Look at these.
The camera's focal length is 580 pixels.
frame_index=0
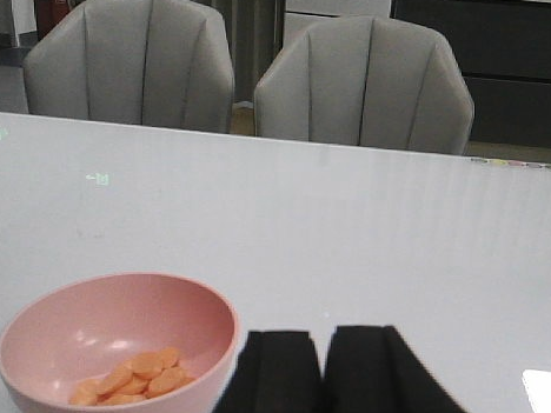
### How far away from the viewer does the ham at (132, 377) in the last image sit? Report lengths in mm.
The depth is 371 millimeters.

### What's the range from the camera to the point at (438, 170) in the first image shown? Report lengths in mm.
Roughly 828 millimeters.

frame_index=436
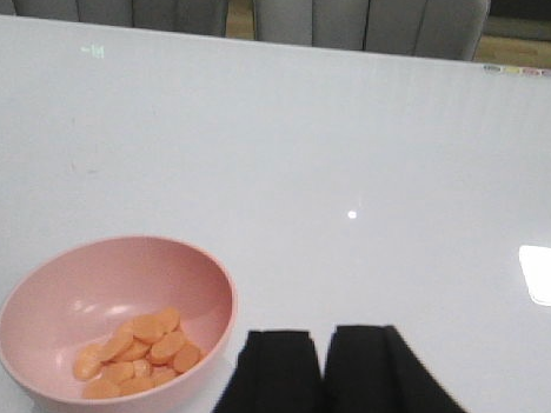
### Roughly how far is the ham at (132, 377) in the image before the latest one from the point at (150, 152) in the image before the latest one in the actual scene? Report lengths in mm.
They're about 504 millimeters apart.

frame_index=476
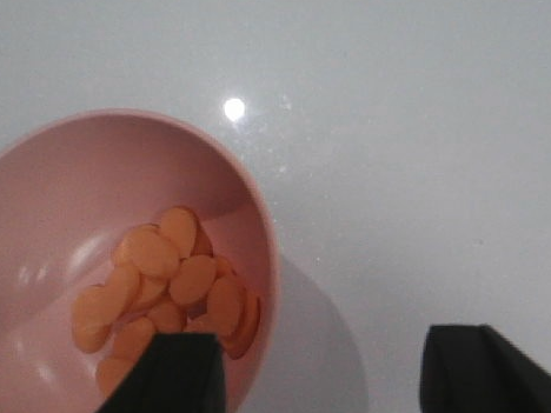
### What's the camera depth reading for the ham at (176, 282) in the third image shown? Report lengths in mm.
Its depth is about 242 millimeters.

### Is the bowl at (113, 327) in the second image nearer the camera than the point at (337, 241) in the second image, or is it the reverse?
The bowl at (113, 327) in the second image.

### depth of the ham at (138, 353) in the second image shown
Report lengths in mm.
Around 370 millimeters.

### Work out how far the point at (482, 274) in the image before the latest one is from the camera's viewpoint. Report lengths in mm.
Approximately 467 millimeters.

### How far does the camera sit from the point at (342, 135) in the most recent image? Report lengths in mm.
Approximately 271 millimeters.

